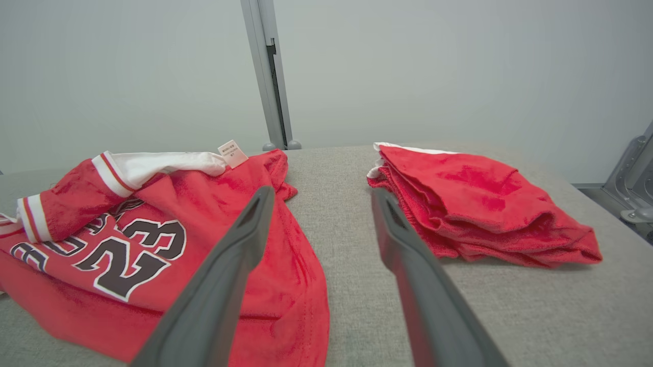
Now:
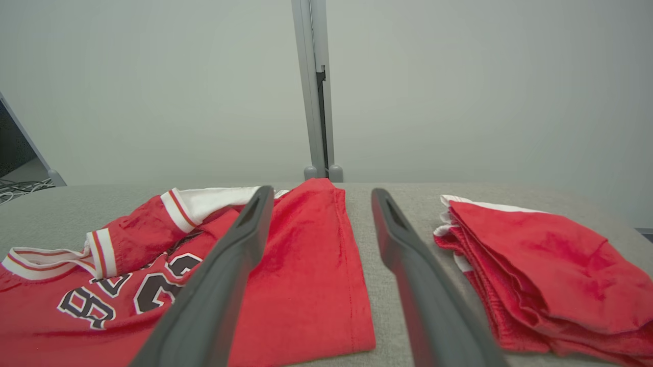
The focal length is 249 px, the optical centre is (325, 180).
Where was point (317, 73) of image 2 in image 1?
[267, 46]
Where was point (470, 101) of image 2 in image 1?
[415, 70]
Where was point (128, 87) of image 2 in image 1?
[68, 69]
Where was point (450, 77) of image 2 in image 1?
[395, 48]
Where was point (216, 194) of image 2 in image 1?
[154, 158]
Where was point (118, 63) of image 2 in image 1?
[55, 43]
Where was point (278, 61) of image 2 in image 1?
[226, 35]
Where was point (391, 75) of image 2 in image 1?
[340, 47]
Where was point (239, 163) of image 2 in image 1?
[195, 145]
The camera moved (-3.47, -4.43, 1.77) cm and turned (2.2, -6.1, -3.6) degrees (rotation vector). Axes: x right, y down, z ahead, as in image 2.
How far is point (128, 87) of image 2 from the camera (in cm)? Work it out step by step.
Same point in image 1: (68, 69)
Lens distortion: too large to triangulate
Estimated depth ≈ 64.7 cm
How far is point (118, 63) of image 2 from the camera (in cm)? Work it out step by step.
Same point in image 1: (55, 43)
Lens distortion: too large to triangulate
Estimated depth ≈ 61.5 cm
